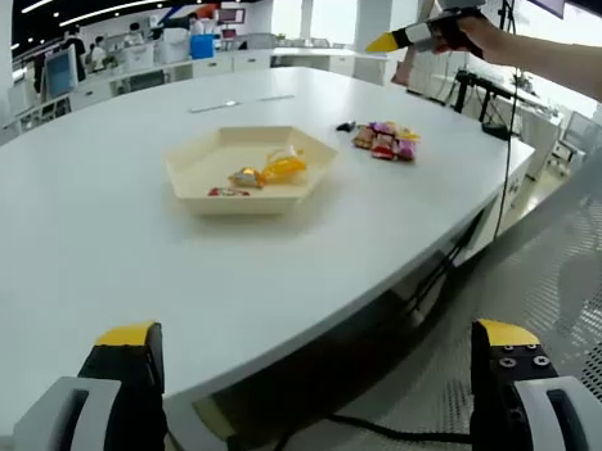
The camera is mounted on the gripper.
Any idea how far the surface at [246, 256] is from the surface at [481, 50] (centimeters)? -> About 38.6 centimeters apart.
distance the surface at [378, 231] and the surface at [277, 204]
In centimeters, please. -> Estimated: 10.2 centimeters.
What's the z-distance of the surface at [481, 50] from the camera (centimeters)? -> The surface at [481, 50] sits about 24.6 centimeters away.
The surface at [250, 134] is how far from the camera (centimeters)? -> Close to 38.5 centimeters.
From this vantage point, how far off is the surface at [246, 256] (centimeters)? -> Its depth is about 22.9 centimeters.
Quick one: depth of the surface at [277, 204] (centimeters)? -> That's 25.6 centimeters.
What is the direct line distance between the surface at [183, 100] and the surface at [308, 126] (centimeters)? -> I'd say 43.3 centimeters.
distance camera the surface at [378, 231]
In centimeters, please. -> Estimated at 25.8 centimeters.
